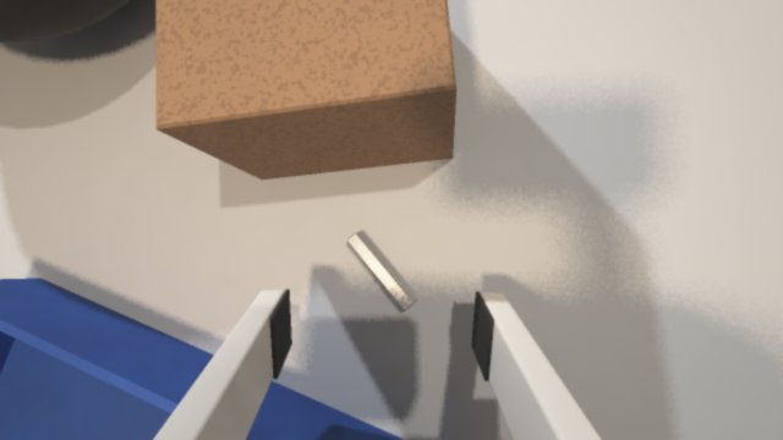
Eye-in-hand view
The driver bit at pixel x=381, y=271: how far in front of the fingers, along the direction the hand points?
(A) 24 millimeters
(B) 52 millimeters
A
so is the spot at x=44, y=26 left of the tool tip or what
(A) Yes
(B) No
A
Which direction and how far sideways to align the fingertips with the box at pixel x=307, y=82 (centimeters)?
1.8 centimeters to the left.
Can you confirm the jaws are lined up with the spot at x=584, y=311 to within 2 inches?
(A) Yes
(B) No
B
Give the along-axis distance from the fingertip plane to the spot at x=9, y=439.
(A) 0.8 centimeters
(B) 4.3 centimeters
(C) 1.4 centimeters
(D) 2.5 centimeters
D
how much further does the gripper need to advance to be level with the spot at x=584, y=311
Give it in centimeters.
1.5 centimeters.
